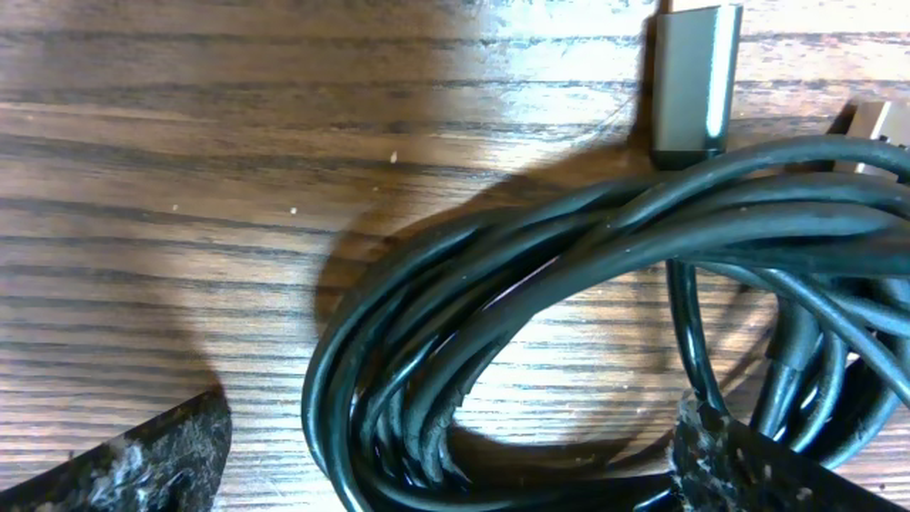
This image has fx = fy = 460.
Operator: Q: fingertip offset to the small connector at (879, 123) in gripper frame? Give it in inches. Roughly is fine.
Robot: right by 3 inches, then up by 2 inches, then forward by 0 inches
